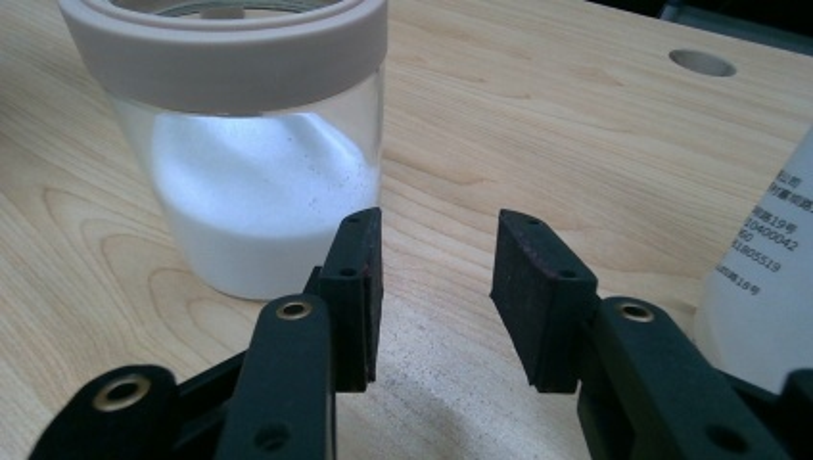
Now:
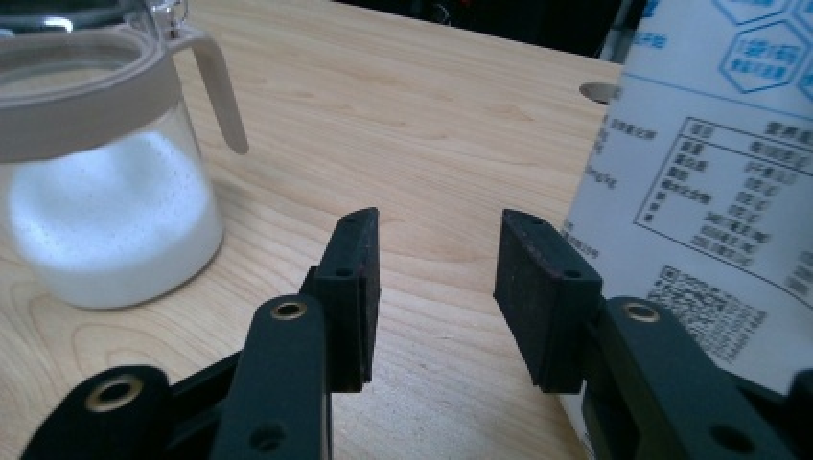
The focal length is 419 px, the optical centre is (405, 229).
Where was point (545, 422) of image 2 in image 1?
hidden
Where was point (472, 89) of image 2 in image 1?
[551, 49]
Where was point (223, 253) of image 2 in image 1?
hidden
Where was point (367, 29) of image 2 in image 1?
out of view
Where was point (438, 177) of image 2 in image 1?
[527, 138]
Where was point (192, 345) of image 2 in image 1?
hidden
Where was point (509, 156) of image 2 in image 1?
[601, 121]
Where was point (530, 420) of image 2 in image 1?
hidden
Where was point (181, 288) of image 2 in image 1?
hidden
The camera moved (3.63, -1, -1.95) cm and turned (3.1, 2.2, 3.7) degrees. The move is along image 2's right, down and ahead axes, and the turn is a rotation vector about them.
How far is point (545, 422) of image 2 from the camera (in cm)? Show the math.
Match in image 1: hidden, so can't triangulate
Depth by eye ~ 14.9 cm
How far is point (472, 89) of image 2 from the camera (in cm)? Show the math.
Match in image 1: (551, 49)
Lens distortion: small
Without the rotation = (551, 49) rotated by (-3.1, -2.2, -3.7) degrees = (520, 69)
Shift in x = 520 - 472 = 48 px
Pixels from centre = 520 - 405 = 115 px
Depth = (focal length * move right - pixels from centre * move ahead) / shift = (419 * 3.63 - 115 * (-1.95)) / 48 = (1520.97 - (-224.25)) / 48 = 1745.22 / 48 = 36.4 cm
